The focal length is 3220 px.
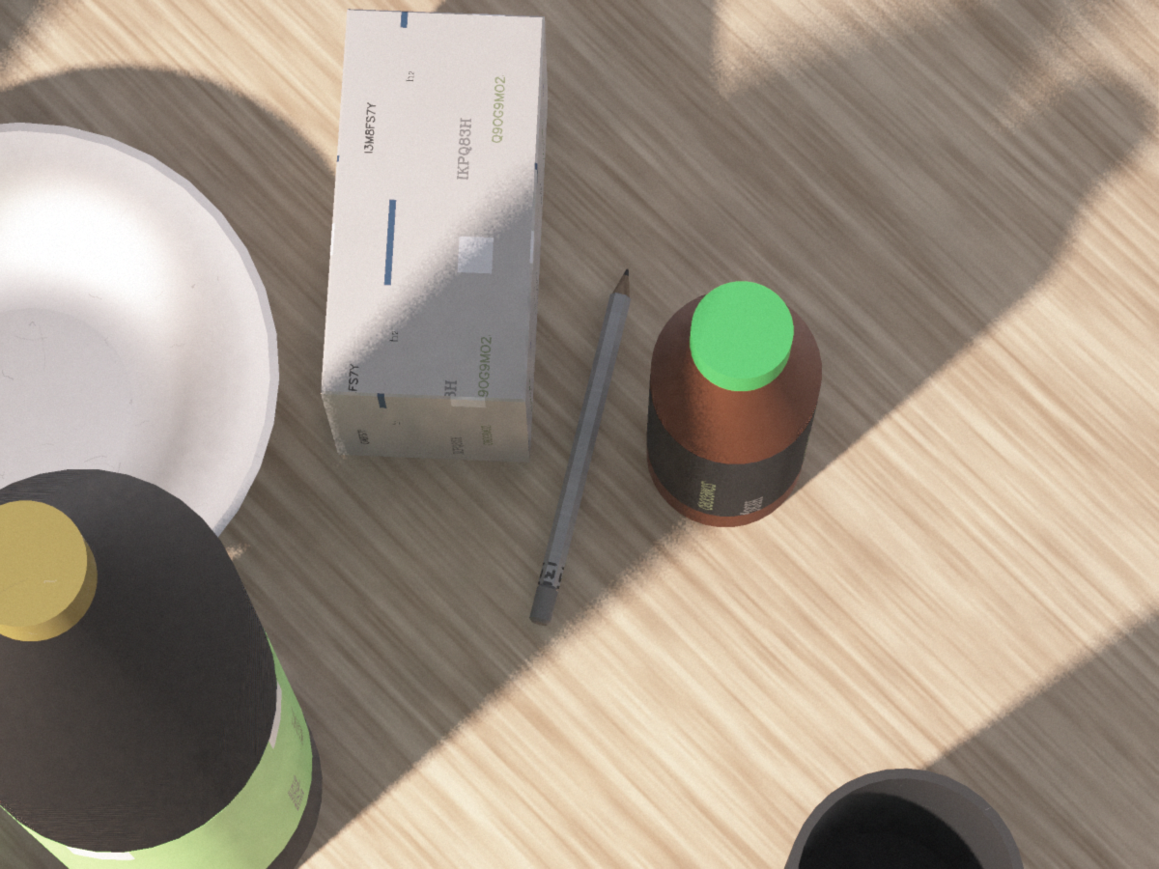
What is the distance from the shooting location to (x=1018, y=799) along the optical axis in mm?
1040

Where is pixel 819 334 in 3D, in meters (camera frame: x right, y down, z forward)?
(0.081, -0.034, 1.083)

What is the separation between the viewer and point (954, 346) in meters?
1.08

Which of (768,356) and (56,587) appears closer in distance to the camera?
(56,587)

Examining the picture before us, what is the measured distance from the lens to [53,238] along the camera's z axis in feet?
3.55

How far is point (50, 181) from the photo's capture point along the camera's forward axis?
1075mm

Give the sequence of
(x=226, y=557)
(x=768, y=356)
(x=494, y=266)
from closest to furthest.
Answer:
(x=226, y=557)
(x=768, y=356)
(x=494, y=266)

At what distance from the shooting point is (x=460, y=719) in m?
1.05

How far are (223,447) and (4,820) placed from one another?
140mm

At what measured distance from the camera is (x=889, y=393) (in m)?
1.08

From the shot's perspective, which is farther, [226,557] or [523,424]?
[523,424]

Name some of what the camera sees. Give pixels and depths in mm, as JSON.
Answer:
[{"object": "pencil", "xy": [580, 454], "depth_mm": 1065}]

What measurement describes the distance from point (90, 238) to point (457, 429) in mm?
148

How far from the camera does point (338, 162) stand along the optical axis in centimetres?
102.4

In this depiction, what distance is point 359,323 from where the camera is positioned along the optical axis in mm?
1009

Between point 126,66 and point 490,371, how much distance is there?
199 mm

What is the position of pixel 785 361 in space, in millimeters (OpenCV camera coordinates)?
(61, -22, 950)

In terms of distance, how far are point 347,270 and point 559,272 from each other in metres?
0.10
